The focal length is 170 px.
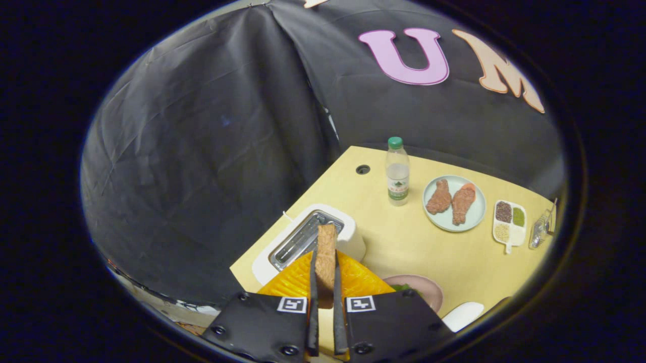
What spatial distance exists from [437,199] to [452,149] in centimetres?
29.6

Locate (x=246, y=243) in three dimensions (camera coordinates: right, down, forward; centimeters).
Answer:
(-40.0, 31.3, 69.6)

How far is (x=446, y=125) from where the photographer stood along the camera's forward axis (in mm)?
438

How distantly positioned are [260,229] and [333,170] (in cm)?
46.9

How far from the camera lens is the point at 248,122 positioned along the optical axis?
0.55 m

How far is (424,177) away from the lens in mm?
493

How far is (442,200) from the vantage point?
15.08 inches

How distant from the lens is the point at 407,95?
0.45 metres

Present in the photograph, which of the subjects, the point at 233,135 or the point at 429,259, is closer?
the point at 429,259

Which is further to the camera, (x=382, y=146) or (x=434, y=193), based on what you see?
(x=382, y=146)

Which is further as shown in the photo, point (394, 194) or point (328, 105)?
point (328, 105)

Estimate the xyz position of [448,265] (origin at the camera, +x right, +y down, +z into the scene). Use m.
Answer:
(0.286, 0.211, 0.268)

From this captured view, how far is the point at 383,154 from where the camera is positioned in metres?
0.66

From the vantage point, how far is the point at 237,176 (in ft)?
1.95

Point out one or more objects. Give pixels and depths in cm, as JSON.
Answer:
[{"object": "white toaster", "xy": [353, 237], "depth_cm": 27.3}, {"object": "brown bread slice", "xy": [326, 257], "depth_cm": 12.1}]

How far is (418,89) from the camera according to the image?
396 mm

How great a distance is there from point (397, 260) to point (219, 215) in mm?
674

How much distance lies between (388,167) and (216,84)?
69.4 cm
